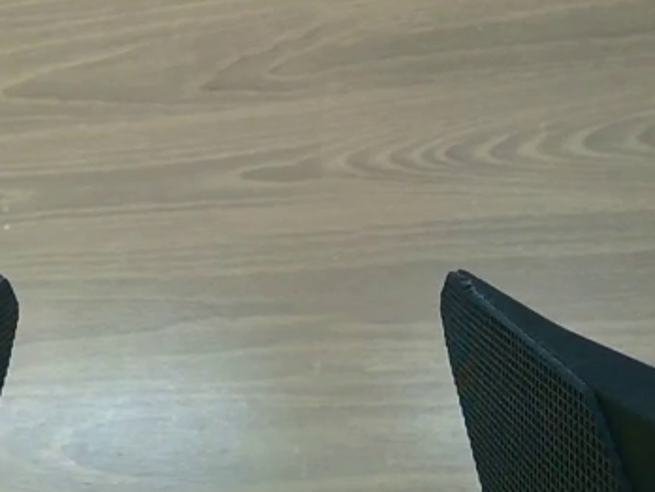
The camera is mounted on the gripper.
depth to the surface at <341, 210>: 38 centimetres
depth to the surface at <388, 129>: 39 centimetres
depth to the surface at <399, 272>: 37 centimetres
